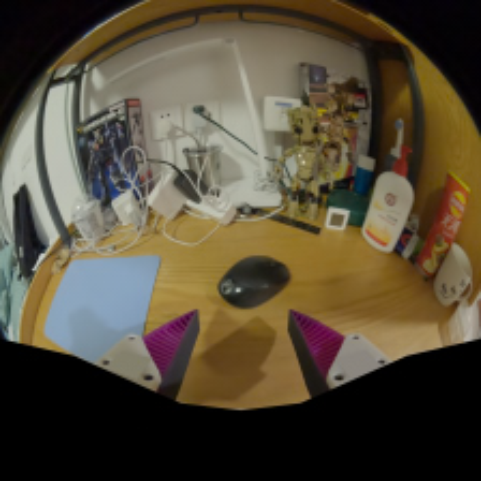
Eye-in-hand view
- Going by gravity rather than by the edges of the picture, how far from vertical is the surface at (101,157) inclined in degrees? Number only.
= 0
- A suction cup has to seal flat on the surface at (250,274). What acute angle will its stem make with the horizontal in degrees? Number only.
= 83
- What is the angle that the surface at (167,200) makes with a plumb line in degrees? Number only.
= 0
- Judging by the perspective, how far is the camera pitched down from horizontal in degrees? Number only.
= 39
